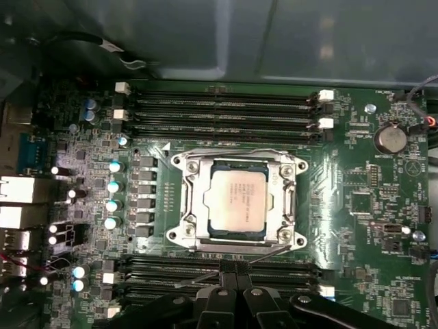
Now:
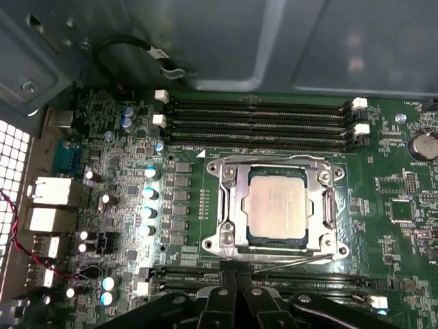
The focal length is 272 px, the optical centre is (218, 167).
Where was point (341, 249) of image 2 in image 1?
[299, 240]
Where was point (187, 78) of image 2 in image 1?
[151, 67]
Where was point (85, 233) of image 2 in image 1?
[54, 227]
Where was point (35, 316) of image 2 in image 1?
[15, 300]
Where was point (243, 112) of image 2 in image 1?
[209, 103]
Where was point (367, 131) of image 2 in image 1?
[331, 126]
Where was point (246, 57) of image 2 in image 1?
[205, 50]
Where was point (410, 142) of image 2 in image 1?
[377, 135]
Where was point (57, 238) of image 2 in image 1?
[27, 232]
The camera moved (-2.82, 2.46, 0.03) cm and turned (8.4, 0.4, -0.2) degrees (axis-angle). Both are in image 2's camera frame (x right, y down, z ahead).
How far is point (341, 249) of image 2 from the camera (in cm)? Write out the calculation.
Same point in image 1: (299, 240)
Lens distortion: small
Corrected for the turn = (299, 240) rotated by (-8.4, -0.4, 0.2) degrees = (301, 285)
Disparity in x = 301 - 341 = -40 px
Pixels from centre = 301 - 218 = 83 px
Depth = (focal length * move right - pixels from centre * move ahead) / disparity = (272 * (-2.82) - 83 * 0.03) / (-40) = (-767.04 - 2.49) / (-40) = -769.53 / (-40) = 19.2 cm
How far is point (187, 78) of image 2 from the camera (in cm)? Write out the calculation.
Same point in image 1: (151, 67)
Lens distortion: small
Corrected for the turn = (151, 67) rotated by (-8.4, -0.4, 0.2) degrees = (152, 110)
Disparity in x = 152 - 187 = -35 px
Pixels from centre = 152 - 218 = -66 px
Depth = (focal length * move right - pixels from centre * move ahead) / disparity = (272 * (-2.82) - (-66) * 0.03) / (-35) = (-767.04 - (-1.98)) / (-35) = -765.06 / (-35) = 21.9 cm
